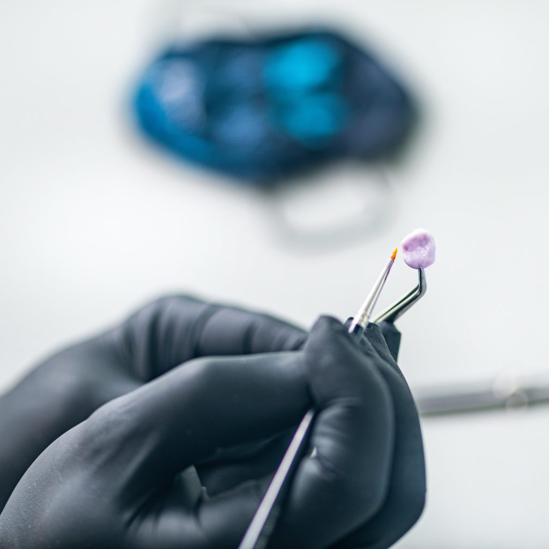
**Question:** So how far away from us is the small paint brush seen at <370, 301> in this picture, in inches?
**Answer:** 8.8 in

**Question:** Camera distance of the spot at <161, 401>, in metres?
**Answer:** 0.225 m

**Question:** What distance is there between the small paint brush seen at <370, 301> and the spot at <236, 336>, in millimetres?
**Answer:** 77 mm

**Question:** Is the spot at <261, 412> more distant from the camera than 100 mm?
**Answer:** yep

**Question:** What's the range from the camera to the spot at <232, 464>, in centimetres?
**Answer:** 23.6 cm

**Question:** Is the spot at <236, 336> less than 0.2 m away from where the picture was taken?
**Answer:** nope

